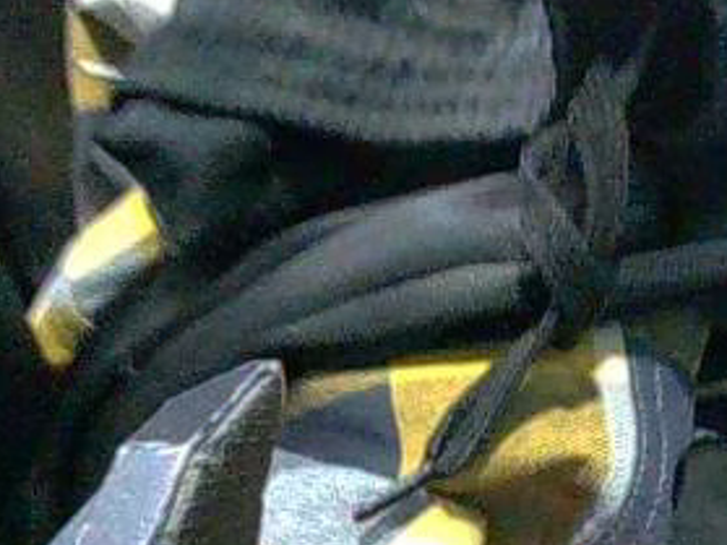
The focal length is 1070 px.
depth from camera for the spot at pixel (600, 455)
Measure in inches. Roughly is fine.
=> Its depth is about 6 in.
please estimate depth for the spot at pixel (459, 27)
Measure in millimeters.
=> 208 mm.
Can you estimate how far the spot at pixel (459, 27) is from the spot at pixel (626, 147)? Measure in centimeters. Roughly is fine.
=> Estimated: 6 cm.
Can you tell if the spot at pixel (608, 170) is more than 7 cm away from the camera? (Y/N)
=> Y
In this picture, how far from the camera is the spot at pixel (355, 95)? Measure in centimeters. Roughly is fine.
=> Around 21 cm.
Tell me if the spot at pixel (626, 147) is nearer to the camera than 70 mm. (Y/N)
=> N
